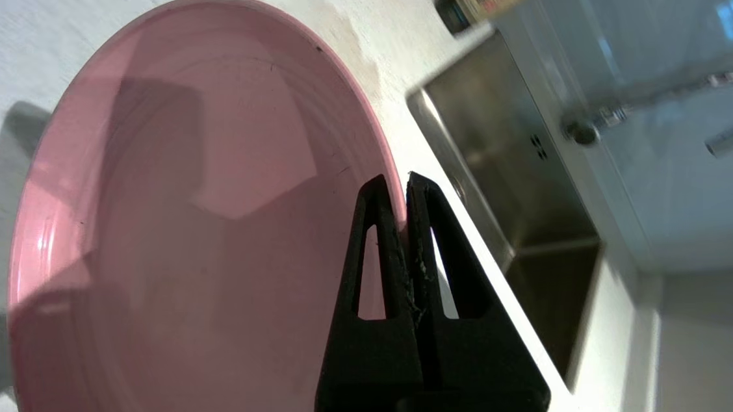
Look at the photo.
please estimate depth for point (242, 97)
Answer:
16.9 cm
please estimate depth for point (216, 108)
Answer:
17.6 cm
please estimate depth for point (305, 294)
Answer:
15.8 cm
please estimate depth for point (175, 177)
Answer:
19.0 cm
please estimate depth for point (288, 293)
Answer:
16.2 cm
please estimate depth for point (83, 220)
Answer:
20.6 cm
